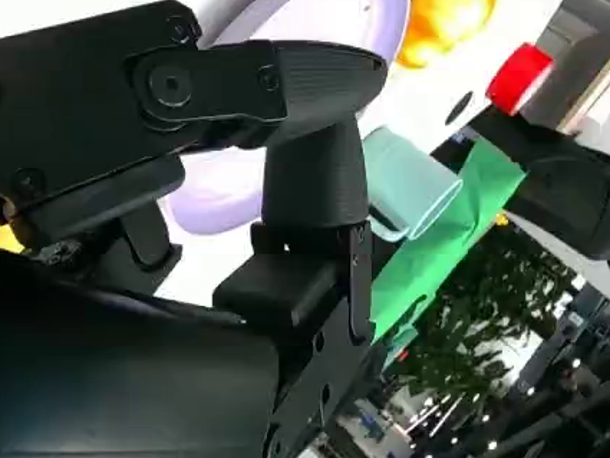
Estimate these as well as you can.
Range to the point at (543,444) (meters)?
=> 4.74
Range to the point at (431,184) (meters)?
=> 0.52
Range to the point at (467,438) (meters)?
=> 4.82
Range to the point at (579,375) (meters)?
=> 4.66
Range to the point at (471,355) (meters)?
=> 4.22
Range to the point at (432,129) (meters)?
=> 0.73
Depth of the point at (597,173) from the viewer (meters)?
=> 1.45
